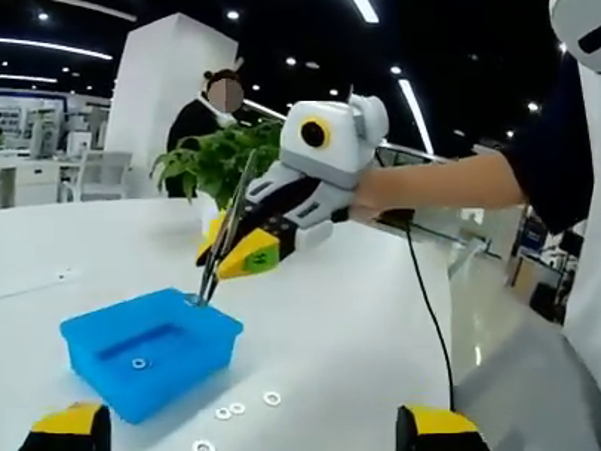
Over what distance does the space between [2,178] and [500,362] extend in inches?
120.54

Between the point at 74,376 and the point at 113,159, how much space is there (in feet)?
8.586

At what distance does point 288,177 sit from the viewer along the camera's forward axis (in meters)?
0.284

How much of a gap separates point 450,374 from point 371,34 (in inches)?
147.69

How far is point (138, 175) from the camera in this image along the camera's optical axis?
298.4 cm

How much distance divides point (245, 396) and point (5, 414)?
246 mm

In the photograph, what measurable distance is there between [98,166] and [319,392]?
267.5 centimetres

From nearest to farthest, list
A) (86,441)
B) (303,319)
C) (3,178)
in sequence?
(86,441) → (303,319) → (3,178)

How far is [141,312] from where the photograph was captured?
1.075 feet

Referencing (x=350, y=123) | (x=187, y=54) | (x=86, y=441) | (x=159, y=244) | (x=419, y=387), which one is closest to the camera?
(x=86, y=441)

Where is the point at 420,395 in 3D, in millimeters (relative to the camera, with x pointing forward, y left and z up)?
(351, -169, -216)

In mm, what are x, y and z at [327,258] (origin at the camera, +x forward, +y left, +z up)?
(921, -79, -97)

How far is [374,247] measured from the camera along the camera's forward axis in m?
1.300

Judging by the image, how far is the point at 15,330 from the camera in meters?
0.244

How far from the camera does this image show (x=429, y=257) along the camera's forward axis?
1438 mm

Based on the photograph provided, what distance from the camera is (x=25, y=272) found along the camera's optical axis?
37.5cm

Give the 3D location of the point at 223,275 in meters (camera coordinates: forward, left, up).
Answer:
(0.207, 0.052, -0.034)

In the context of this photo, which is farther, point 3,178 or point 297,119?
point 3,178

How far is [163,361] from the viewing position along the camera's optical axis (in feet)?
0.980

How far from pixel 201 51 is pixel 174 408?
3810 millimetres

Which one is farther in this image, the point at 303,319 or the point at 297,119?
the point at 303,319

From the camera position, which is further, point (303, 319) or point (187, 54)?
point (187, 54)

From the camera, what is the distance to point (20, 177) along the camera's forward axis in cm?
172.0
